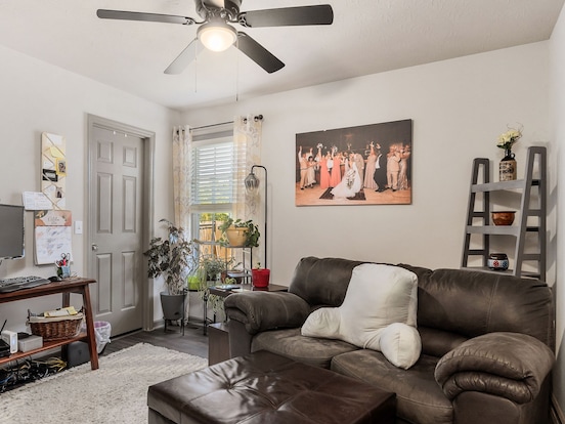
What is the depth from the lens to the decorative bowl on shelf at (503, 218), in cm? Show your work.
Edges: (491, 218), (515, 218)
Real size across the view ≈ 16.4 cm
Apparent size = 515 - 491 = 24 px
Focal length ≈ 380 px
Depth = focal length × real size / apparent size = 380 × 16.4 / 24 = 259.7 cm
